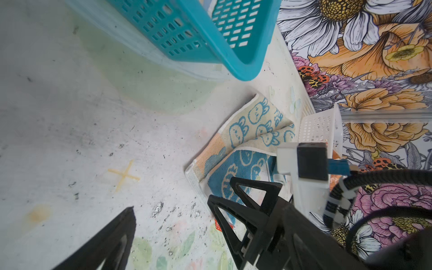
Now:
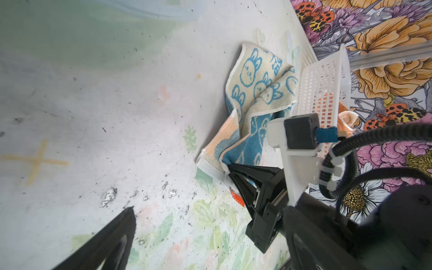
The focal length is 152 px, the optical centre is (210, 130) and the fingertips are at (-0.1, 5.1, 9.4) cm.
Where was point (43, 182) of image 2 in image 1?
[124, 191]
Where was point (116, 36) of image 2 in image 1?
[181, 92]
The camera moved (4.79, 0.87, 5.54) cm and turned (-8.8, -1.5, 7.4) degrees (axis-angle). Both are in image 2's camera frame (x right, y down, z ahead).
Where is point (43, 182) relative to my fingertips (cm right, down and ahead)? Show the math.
Match in image 1: (124, 191)
Lens distortion: small
Corrected for the turn = (124, 191) rotated by (8.8, 1.5, -7.4) degrees = (140, 174)
Shift in x = 140 - 43 = 97 px
Pixels from centre = 140 - 210 = -70 px
Depth = (focal length * move right - pixels from centre * move ahead) / shift = (152 * 4.79 - (-70) * 5.54) / 97 = (728.08 - (-387.8)) / 97 = 1115.88 / 97 = 11.5 cm
Right of the camera: about -12.6 cm
Down from the camera: about 3.7 cm
From the fingertips = (right, down, depth) - fingertips = (-12.6, 3.7, 11.5) - (-0.1, 5.1, 9.4) = (-12.5, -1.4, 2.1) cm
Between the fingers? no
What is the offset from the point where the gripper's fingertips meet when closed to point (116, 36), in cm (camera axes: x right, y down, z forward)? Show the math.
Match in image 1: (181, 92)
Lens distortion: small
Corrected for the turn = (181, 92) rotated by (8.8, 1.5, -7.4) degrees = (177, 70)
Shift in x = 177 - 116 = 61 px
Pixels from centre = 177 - 210 = -33 px
Depth = (focal length * move right - pixels from centre * move ahead) / shift = (152 * 4.79 - (-33) * 5.54) / 61 = (728.08 - (-182.82)) / 61 = 910.9 / 61 = 14.9 cm
Right of the camera: about -9.2 cm
Down from the camera: about -8.5 cm
From the fingertips = (right, down, depth) - fingertips = (-9.2, -8.5, 14.9) - (-0.1, 5.1, 9.4) = (-9.1, -13.6, 5.5) cm
Between the fingers? no
